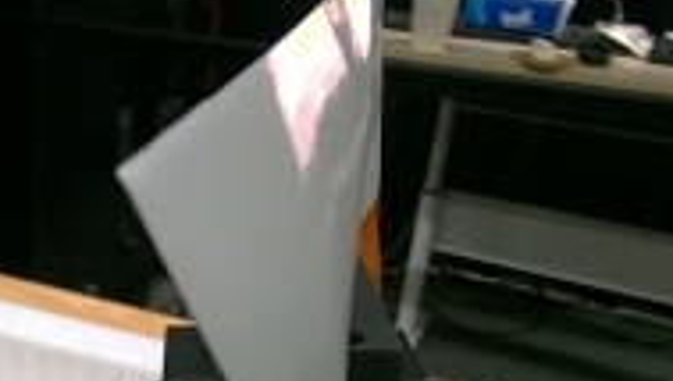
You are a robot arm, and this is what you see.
Measure pixel <169, 16> to pixel <628, 108>, straight line. (Unit: m)
Answer: 1.34 m
Check whether pixel <560, 162> lies at a greater depth than pixel <628, 108>. Yes or no?
Answer: yes
camera to pixel <543, 80> longer than camera to pixel <169, 16>? Yes or no?
Answer: no
i need the depth for pixel <564, 350>
(Unit: m)
Answer: 1.94 m
Quick one: depth of pixel <215, 58>? (Unit: m)
Answer: 1.20 m
